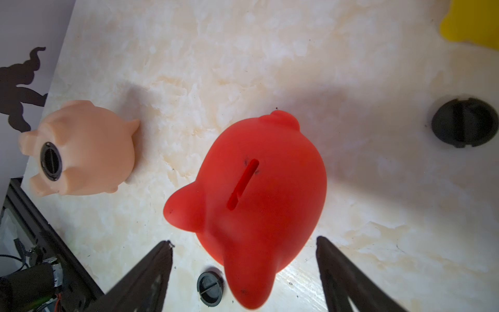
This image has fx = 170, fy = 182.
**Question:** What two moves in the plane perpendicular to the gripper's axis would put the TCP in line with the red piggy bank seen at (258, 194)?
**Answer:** Right: 0.8 cm, up: 2.3 cm

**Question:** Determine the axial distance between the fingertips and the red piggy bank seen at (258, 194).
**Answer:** 1.5 cm

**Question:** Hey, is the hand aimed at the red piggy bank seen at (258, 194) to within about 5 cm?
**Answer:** Yes

